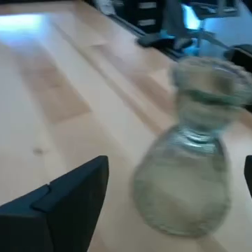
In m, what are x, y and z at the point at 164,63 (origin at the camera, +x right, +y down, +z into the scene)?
(0.054, -0.086, 0.308)

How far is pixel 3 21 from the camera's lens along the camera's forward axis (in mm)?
397

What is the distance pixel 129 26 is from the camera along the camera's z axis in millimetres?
405

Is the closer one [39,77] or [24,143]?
[24,143]

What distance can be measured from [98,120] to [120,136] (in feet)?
0.097

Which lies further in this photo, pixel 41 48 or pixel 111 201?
pixel 41 48

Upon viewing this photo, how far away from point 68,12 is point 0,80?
247 millimetres

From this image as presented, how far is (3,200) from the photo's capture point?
157mm

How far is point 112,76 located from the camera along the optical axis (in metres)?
0.278

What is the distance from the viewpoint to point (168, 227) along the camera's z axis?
0.460ft

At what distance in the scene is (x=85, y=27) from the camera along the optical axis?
15.64 inches

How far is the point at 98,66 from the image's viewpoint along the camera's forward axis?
29.7 centimetres

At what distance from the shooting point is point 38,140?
197mm

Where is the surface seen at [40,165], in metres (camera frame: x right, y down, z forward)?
(-0.063, 0.030, 0.179)

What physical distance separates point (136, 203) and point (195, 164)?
5.0 centimetres

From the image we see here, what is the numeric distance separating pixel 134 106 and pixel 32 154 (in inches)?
4.04
